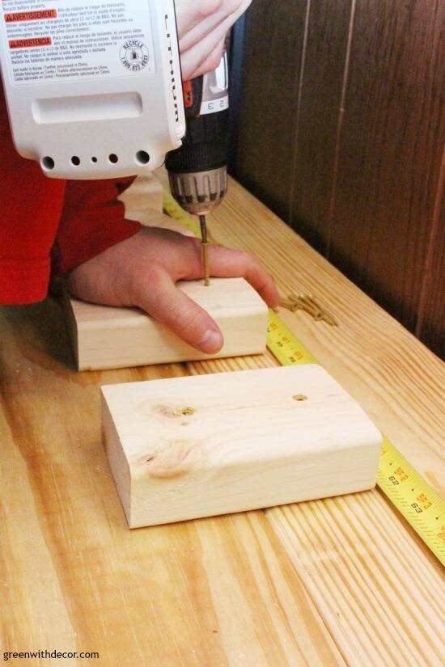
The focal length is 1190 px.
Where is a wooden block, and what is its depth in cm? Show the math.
Location: (235, 442)
Endpoints: (107, 452), (379, 432)
Apparent size = √((379 − 107)² + (452 − 432)²) = 273 px
Physical size ≈ 13.5 cm
Depth = focal length × physical size ÷ apparent size = 1190 × 13.5 ÷ 273 = 58.8 cm
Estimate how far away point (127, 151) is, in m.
0.555
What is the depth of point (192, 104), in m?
0.660
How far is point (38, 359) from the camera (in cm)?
70.2
